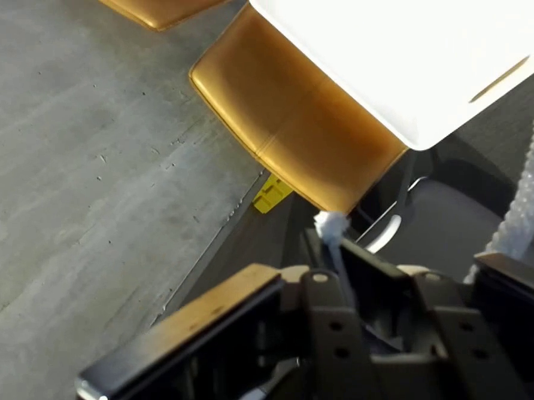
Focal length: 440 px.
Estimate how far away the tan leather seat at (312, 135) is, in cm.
77.0
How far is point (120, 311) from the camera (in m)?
0.563
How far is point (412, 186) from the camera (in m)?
1.273
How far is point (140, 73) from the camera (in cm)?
81.1
